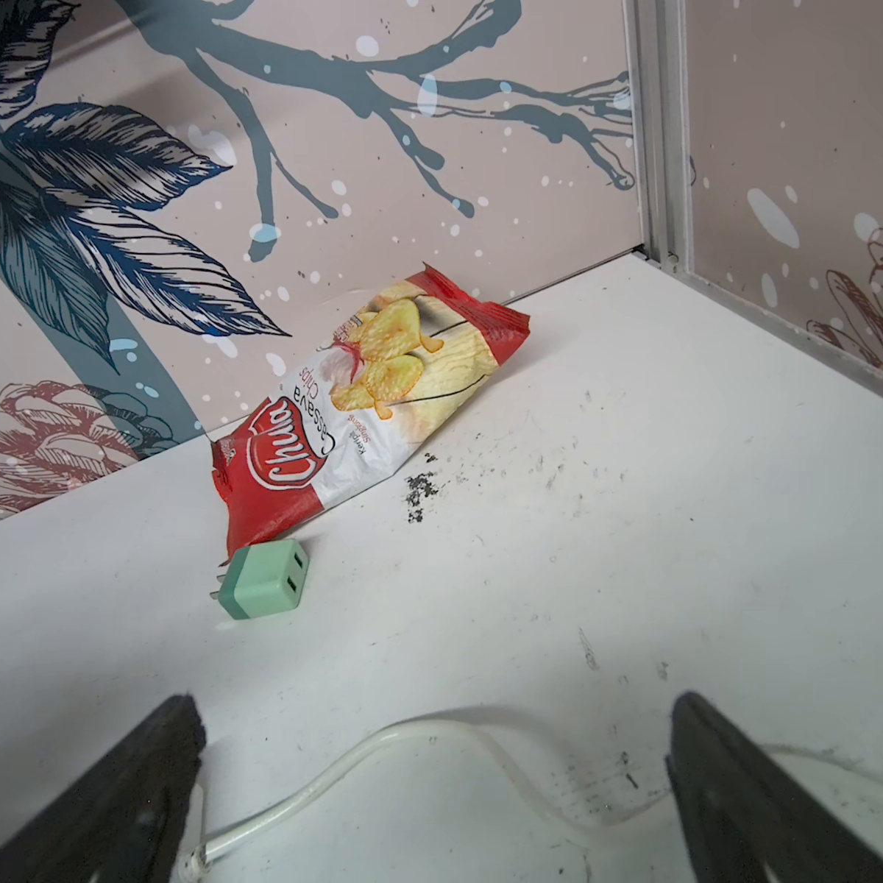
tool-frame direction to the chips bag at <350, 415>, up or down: Down.
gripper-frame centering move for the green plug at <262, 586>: Left: 10.4 cm, down: 13.2 cm.
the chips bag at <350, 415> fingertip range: 31.0 cm.
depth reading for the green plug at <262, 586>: 30.9 cm.
